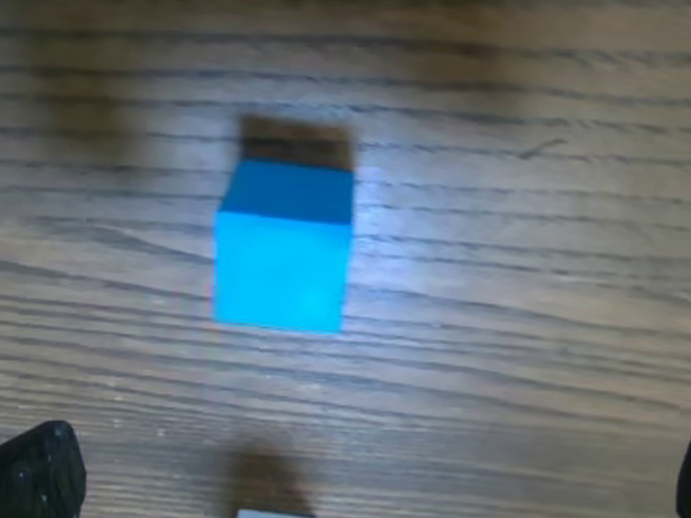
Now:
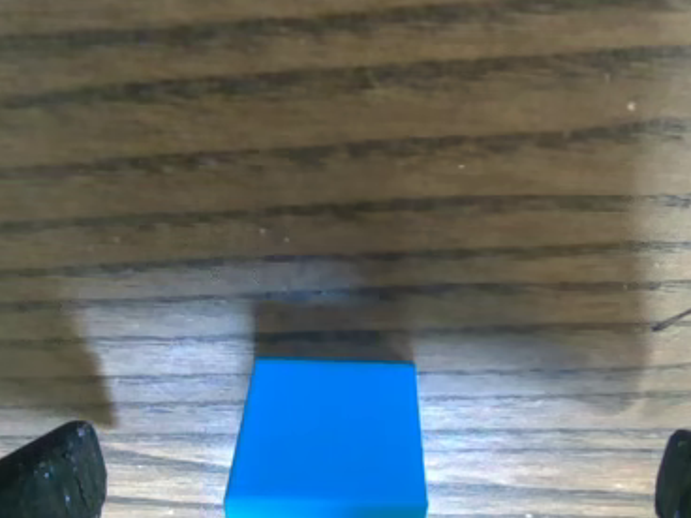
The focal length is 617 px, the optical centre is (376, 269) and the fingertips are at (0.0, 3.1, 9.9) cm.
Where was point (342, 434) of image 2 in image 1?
[299, 195]
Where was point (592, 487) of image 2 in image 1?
[485, 300]
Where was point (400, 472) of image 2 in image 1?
[336, 216]
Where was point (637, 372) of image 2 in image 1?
[513, 195]
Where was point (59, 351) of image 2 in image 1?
[97, 142]
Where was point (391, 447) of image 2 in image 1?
[332, 207]
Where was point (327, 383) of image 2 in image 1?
[291, 173]
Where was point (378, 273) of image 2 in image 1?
[332, 93]
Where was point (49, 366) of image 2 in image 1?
[88, 155]
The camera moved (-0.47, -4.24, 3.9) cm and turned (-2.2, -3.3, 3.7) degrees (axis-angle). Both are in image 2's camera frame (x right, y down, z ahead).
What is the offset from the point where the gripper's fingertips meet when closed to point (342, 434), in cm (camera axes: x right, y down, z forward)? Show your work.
Same point in image 1: (299, 195)
Lens distortion: small
Without the rotation = (299, 195) rotated by (2.2, 3.3, -3.7) degrees = (329, 175)
Shift in y = 175 − 434 = -259 px
Pixels from centre = 175 − 269 = -94 px
Depth = (focal length × move down − pixels from centre × move ahead) / shift = (617 × (-4.24) − (-94) × 3.9) / (-259) = (-2616.08 − (-366.6)) / (-259) = -2249.48 / (-259) = 8.7 cm
Right of the camera = (x − centre x) × depth / focal length = (342 − 376) × 8.7 / 617 = -0.5 cm
Down from the camera = (y − centre y) × depth / focal length = (434 − 269) × 8.7 / 617 = 2.3 cm
From the fingertips = (right, down, depth) − fingertips = (-0.5, 2.3, 8.7) − (0.0, 3.1, 9.9) = (-0.5, -0.8, -1.2) cm
Is that point where the fingertips would close? maybe
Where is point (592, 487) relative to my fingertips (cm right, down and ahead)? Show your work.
Same point in image 1: (485, 300)
Lens distortion: small
Without the rotation = (485, 300) rotated by (2.2, 3.3, -3.7) degrees = (523, 268)
Shift in y = 268 − 487 = -219 px
Pixels from centre = 268 − 269 = -1 px
Depth = (focal length × move down − pixels from centre × move ahead) / shift = (617 × (-4.24) − (-1) × 3.9) / (-219) = (-2616.08 − (-3.9)) / (-219) = -2612.18 / (-219) = 11.9 cm
Right of the camera = (x − centre x) × depth / focal length = (592 − 376) × 11.9 / 617 = 4.2 cm
Down from the camera = (y − centre y) × depth / focal length = (487 − 269) × 11.9 / 617 = 4.2 cm
From the fingertips = (right, down, depth) − fingertips = (4.2, 4.2, 11.9) − (0.0, 3.1, 9.9) = (4.2, 1.1, 2.0) cm
Is that point where the fingertips would close? no
